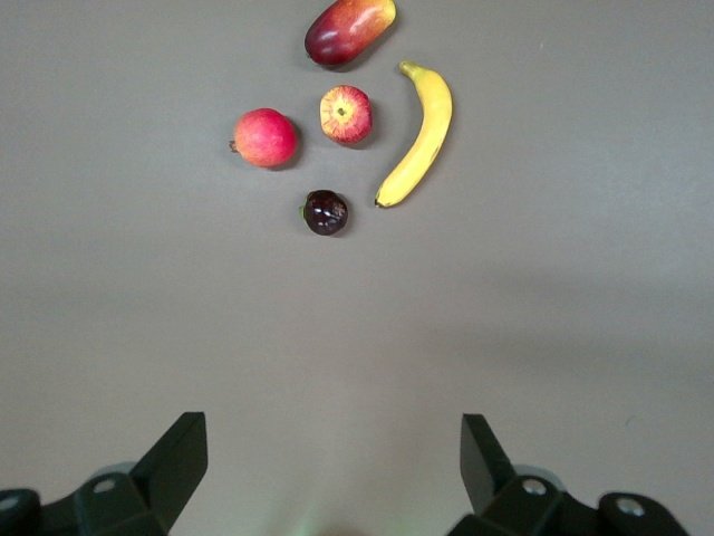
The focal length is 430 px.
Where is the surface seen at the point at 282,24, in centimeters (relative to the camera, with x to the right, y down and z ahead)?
(-10.6, -33.8, 58.3)

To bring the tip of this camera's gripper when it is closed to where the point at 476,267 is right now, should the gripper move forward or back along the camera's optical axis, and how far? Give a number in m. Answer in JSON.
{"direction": "forward", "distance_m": 0.439}

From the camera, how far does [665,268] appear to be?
573 millimetres

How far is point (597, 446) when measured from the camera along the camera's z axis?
621 millimetres

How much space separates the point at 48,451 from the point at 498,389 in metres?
0.753

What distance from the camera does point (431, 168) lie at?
0.590 meters

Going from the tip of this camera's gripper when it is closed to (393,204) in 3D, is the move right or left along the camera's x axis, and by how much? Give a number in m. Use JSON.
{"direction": "right", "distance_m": 0.056}

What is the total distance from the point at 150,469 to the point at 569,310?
593 millimetres

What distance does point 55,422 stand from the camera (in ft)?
2.369

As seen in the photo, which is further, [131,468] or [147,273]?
[147,273]

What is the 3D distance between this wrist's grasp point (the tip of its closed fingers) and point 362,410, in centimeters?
51.3

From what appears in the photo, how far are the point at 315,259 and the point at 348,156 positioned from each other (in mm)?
153

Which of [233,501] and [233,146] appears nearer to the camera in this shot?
[233,146]

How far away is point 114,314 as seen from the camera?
0.679 meters

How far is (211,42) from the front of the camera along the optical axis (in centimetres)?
59.7

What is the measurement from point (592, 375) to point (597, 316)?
8.6cm

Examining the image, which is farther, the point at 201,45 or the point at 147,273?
the point at 147,273

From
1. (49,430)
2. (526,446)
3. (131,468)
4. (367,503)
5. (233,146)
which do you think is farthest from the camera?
(49,430)

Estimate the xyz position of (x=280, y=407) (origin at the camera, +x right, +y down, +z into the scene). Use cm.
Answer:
(-12.4, 20.8, 67.1)

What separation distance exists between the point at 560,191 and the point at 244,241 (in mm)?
446

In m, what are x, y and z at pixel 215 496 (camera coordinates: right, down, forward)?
(-0.239, 0.369, 0.710)

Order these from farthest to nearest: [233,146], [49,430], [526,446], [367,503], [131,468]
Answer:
[49,430]
[367,503]
[526,446]
[233,146]
[131,468]

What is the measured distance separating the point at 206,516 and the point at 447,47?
2.658ft

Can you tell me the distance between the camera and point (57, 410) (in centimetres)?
71.8

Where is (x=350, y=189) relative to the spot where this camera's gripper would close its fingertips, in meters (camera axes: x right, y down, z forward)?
(-0.003, -0.179, 0.443)

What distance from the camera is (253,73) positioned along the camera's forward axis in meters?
0.597

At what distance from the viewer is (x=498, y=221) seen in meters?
0.590
